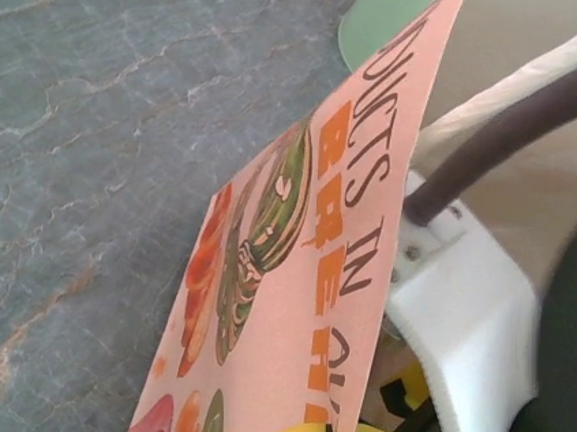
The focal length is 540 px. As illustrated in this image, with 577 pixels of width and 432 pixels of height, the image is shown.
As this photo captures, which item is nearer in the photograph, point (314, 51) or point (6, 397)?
point (6, 397)

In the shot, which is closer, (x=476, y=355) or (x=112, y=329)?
(x=476, y=355)

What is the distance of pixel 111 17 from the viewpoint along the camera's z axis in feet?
1.325

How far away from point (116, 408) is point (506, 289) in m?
0.248

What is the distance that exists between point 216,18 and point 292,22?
6.7 cm

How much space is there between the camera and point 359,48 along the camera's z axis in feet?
1.482

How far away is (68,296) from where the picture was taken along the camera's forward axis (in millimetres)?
325

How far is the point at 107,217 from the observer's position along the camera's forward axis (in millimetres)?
350

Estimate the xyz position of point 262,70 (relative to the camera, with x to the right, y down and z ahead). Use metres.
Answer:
(-0.020, -0.115, 0.436)

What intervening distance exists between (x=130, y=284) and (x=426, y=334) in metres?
0.250

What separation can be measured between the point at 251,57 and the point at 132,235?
0.578 ft

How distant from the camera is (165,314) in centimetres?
34.1

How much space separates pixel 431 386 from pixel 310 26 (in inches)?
15.65

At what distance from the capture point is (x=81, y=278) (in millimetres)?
331

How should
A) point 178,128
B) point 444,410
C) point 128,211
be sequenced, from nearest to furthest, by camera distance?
1. point 444,410
2. point 128,211
3. point 178,128

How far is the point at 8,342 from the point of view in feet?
1.002

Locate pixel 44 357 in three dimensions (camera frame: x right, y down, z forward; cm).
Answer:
(-13.9, 8.1, 30.9)

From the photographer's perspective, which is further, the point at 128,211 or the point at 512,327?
the point at 128,211

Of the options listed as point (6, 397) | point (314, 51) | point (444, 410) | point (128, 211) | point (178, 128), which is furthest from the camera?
point (314, 51)

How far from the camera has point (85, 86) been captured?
37.7 centimetres

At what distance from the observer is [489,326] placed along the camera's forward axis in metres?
0.139

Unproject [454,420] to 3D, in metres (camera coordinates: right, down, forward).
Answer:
(0.041, 0.050, 0.126)

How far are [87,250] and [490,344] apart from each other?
26.9 centimetres
